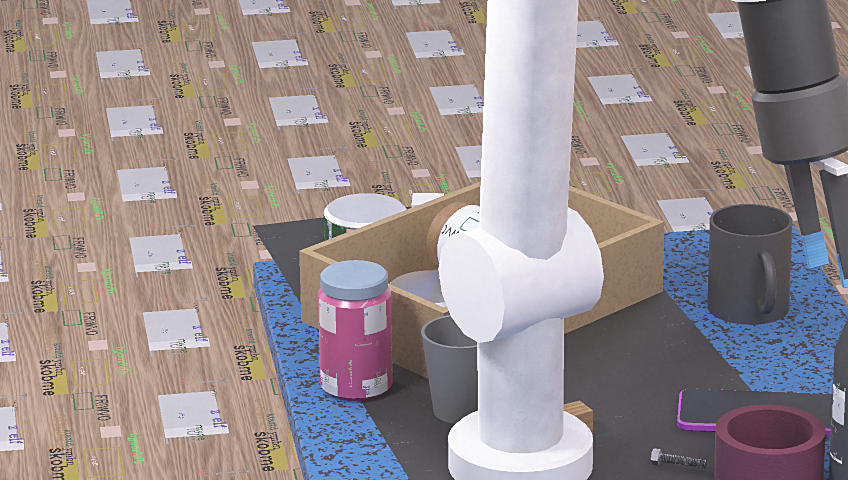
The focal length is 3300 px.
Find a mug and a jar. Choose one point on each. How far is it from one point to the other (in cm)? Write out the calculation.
Mug: pixel (749, 264), depth ≈ 316.3 cm
Jar: pixel (355, 330), depth ≈ 301.0 cm
Gap in the image plane ≈ 37.9 cm
Depth gap = 316.3 - 301.0 = 15.3 cm
Distance = sqrt(gap in the image plane^2 + depth gap^2) = sqrt(37.9^2 + 15.3^2) = 40.9 cm
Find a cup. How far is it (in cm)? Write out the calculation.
Location: (451, 369)
Edges: (446, 316), (462, 418)
Size in the image = sqrt((462 - 446)^2 + (418 - 316)^2) = 103 px
Real size ≈ 9.6 cm
Depth = focal length * real size / size in the image = 3300 * 9.6 / 103 = 307.6 cm
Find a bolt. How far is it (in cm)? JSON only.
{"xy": [675, 459], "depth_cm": 291.5}
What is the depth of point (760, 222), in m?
3.226
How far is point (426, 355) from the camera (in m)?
2.988
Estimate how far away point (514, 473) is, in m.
2.849
